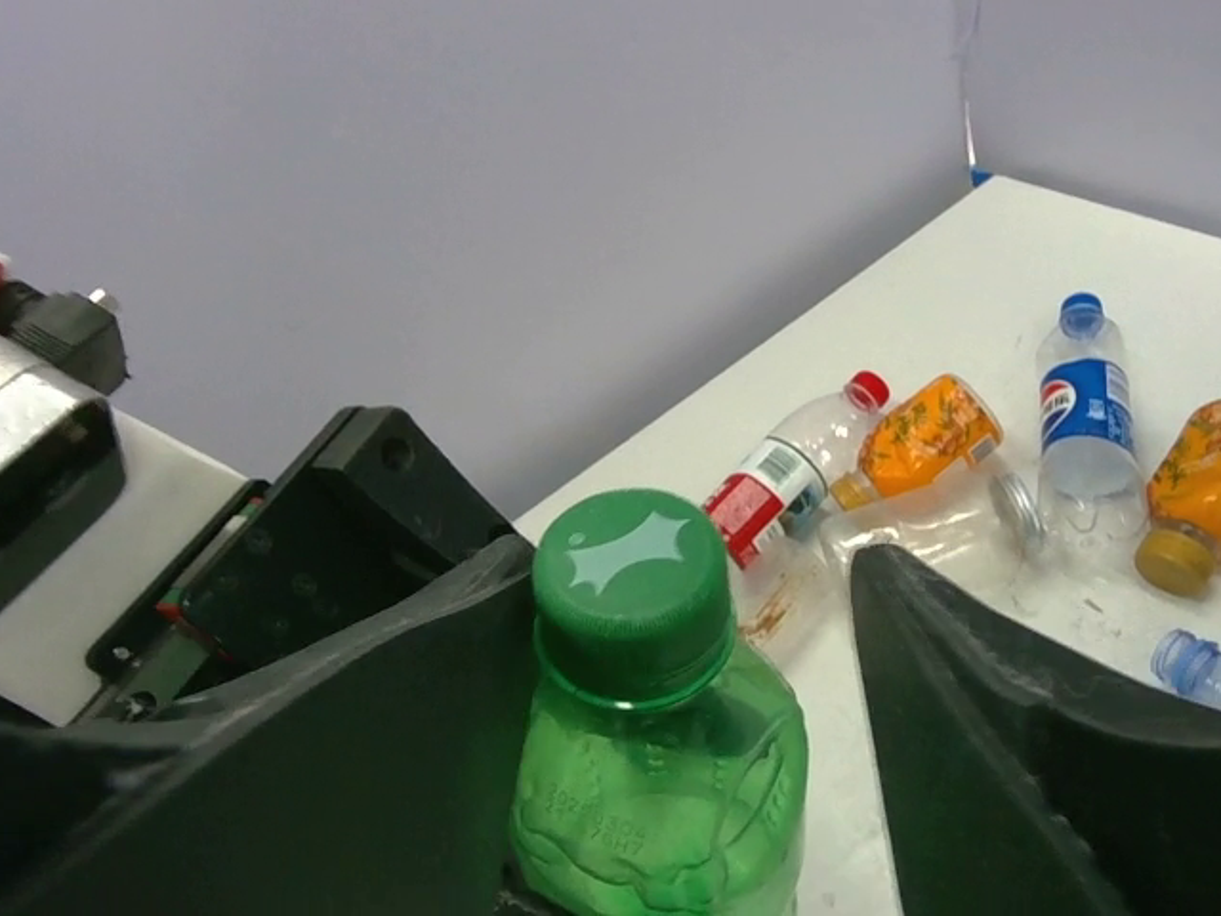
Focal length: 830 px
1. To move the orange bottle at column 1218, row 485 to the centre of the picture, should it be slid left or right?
left
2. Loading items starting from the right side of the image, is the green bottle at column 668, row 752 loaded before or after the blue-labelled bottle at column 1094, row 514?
after
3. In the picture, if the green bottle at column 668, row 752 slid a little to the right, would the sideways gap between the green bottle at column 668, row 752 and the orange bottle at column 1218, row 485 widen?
no
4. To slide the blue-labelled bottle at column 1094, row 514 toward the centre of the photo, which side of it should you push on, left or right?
right
